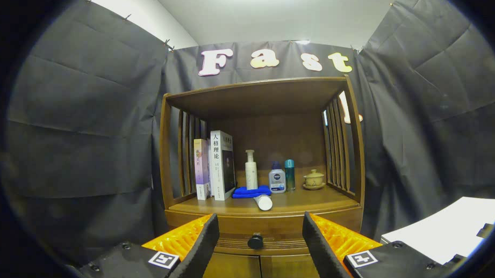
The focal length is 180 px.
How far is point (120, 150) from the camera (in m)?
0.75
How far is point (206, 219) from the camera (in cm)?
12.8
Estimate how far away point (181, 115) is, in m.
0.58
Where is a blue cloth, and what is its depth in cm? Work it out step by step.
Position in the image: (241, 192)
Edge pixels: (233, 193), (270, 190)
Size in the image = √((270 - 233)² + (193 - 190)²) = 37 px
Real size ≈ 13.3 cm
Depth = focal length · real size / size in the image = 180 · 13.3 / 37 = 64.7 cm
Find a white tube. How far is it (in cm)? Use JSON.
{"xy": [263, 200], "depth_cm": 42.3}
